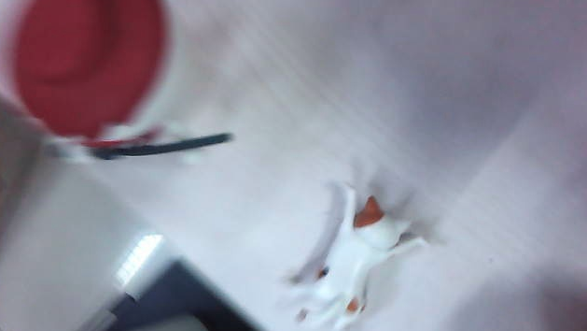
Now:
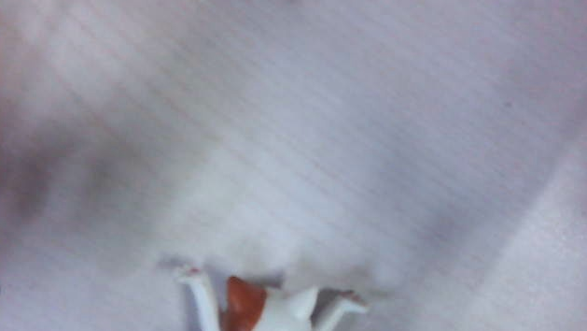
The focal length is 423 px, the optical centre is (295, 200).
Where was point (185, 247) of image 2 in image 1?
[301, 153]
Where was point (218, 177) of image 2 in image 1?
[324, 118]
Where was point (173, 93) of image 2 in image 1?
[306, 74]
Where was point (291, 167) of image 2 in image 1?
[363, 116]
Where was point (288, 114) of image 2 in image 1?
[365, 89]
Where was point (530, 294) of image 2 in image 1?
[486, 193]
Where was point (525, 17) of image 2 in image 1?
[495, 47]
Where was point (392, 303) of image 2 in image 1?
[409, 192]
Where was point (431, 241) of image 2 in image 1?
[433, 161]
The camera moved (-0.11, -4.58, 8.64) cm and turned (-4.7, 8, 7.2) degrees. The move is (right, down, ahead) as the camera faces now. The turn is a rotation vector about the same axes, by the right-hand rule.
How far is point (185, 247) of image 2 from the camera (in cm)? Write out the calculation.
In image 1: (301, 153)
Lens distortion: small
Corrected for the turn = (301, 153) rotated by (4.7, -8, -7.2) degrees = (233, 120)
Disparity in y = 120 - 247 = -127 px
Pixels from centre = 120 - 200 = -80 px
Depth = (focal length * move down - pixels from centre * move ahead) / disparity = (423 * (-4.58) - (-80) * 8.64) / (-127) = (-1937.34 - (-691.2)) / (-127) = -1246.14 / (-127) = 9.8 cm
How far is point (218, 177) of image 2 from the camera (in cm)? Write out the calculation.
In image 1: (324, 118)
Lens distortion: small
Corrected for the turn = (324, 118) rotated by (4.7, -8, -7.2) degrees = (252, 82)
Disparity in y = 82 - 177 = -95 px
Pixels from centre = 82 - 200 = -118 px
Depth = (focal length * move down - pixels from centre * move ahead) / disparity = (423 * (-4.58) - (-118) * 8.64) / (-95) = (-1937.34 - (-1019.52)) / (-95) = -917.82 / (-95) = 9.7 cm
